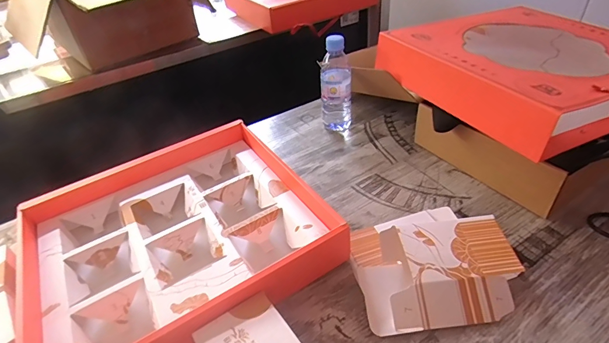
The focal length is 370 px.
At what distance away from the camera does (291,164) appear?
67.3 centimetres

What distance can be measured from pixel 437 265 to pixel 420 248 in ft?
0.092

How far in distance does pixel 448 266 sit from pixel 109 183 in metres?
0.522

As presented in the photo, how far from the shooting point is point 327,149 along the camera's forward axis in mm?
696

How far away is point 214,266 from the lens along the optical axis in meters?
0.462

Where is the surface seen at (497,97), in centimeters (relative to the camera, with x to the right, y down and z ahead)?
(24.9, -9.5, 47.2)

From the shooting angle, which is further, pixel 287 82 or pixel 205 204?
pixel 287 82

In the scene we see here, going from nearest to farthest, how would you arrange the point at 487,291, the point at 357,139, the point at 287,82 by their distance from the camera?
the point at 487,291 → the point at 357,139 → the point at 287,82

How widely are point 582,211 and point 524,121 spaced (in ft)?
0.680

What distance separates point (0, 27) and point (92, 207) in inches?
32.50

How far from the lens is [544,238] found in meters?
0.503

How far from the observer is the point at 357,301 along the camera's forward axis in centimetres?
45.0

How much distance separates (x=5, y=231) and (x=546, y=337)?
787mm

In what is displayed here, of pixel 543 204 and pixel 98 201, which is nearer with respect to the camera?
pixel 543 204

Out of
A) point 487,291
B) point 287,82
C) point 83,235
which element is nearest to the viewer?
point 487,291

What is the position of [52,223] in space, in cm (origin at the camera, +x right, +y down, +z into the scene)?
(-38.5, 8.0, 55.9)

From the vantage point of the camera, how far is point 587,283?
0.444 meters

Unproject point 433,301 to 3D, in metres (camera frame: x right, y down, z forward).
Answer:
(0.149, 0.150, 0.420)

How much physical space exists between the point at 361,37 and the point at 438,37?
74.1 cm

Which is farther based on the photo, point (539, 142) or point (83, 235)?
point (83, 235)

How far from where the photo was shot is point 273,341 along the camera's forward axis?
1.211 feet

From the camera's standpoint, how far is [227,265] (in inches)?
18.16

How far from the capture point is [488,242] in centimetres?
45.9
